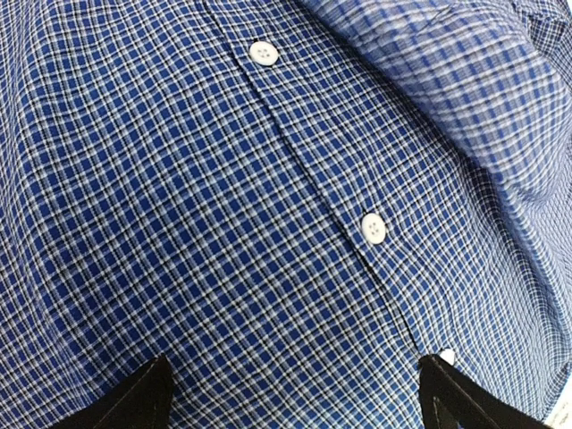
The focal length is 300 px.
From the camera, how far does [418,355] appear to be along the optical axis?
13.0 centimetres

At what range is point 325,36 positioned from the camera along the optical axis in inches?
5.24

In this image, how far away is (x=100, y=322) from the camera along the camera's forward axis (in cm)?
9.5

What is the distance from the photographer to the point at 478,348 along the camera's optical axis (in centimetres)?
14.4

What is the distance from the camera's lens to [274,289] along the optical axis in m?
0.11

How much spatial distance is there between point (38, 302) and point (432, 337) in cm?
17.7

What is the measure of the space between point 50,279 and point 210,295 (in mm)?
66

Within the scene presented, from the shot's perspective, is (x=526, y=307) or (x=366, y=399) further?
(x=526, y=307)

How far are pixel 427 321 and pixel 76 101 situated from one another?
0.19 m

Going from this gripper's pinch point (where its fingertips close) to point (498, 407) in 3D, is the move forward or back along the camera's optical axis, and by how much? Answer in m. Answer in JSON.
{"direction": "back", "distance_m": 0.040}

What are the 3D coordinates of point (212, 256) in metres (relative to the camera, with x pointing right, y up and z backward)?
(-0.030, -0.013, -0.110)

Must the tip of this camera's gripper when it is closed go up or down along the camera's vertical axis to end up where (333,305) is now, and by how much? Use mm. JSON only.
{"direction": "up", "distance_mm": 18}

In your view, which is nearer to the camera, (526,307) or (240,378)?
(240,378)

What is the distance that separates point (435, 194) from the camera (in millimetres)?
141

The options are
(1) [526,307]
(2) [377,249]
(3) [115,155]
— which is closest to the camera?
(3) [115,155]

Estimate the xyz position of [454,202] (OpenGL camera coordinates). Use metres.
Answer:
(0.087, 0.010, -0.145)

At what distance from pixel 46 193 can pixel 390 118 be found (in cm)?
15.8

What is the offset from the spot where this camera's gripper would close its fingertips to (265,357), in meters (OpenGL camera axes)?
(-0.011, -0.002, -0.019)

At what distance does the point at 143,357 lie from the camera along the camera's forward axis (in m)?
0.10

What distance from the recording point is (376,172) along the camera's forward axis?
0.432 ft

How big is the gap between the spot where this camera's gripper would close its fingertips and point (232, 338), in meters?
0.03

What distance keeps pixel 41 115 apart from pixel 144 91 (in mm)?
49

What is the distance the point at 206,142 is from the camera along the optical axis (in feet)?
0.37

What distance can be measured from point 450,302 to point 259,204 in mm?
110

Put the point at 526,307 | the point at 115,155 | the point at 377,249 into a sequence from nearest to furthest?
the point at 115,155 → the point at 377,249 → the point at 526,307

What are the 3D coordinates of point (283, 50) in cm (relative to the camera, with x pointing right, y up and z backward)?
(-0.4, 8.0, -12.6)

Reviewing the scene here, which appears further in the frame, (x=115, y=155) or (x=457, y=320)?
(x=457, y=320)
